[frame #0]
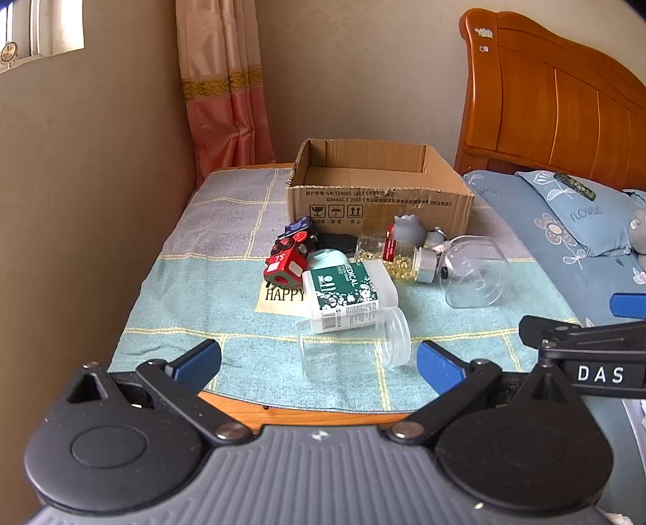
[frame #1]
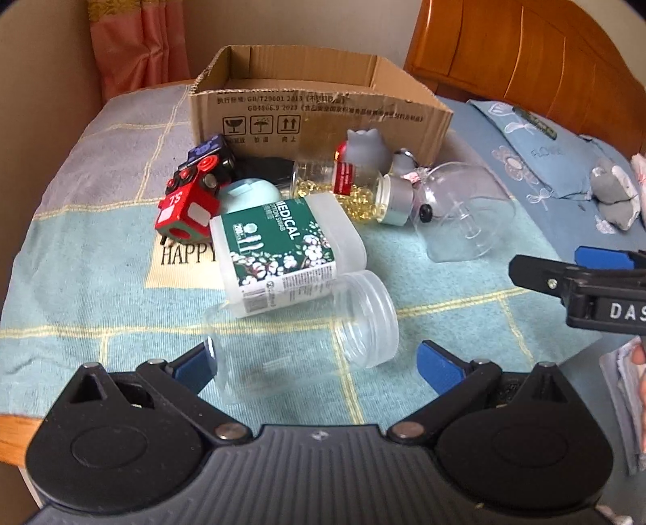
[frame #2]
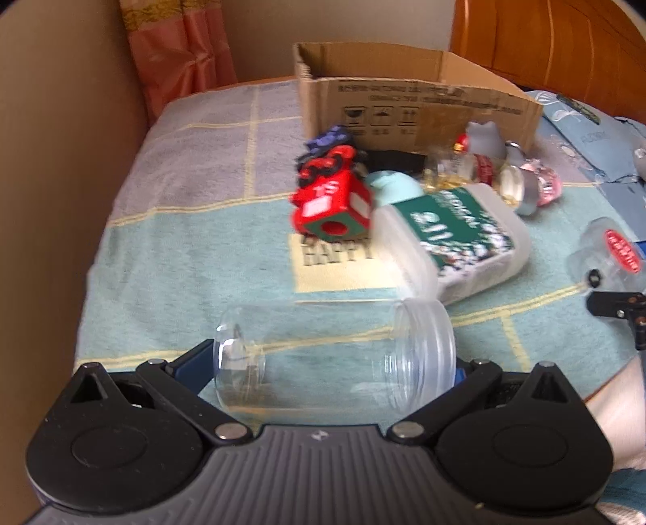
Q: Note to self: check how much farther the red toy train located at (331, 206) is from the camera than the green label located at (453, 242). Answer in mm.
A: 23 mm
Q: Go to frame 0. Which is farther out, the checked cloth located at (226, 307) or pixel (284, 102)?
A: pixel (284, 102)
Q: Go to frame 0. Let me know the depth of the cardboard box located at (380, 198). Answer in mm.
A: 368 mm
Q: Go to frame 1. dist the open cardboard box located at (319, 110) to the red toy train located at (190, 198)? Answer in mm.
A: 138 mm
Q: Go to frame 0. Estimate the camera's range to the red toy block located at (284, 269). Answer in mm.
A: 307 mm
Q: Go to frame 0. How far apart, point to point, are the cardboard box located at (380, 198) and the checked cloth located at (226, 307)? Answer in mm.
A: 227 mm
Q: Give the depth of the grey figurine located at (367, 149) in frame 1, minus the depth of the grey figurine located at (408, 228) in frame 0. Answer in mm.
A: -115 mm
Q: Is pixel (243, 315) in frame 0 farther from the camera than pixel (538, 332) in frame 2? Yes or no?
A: yes
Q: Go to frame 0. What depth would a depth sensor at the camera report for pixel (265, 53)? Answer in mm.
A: 864 mm
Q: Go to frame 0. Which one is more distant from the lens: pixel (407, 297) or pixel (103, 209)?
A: pixel (103, 209)
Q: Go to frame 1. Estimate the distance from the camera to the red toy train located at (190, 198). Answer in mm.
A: 180 mm
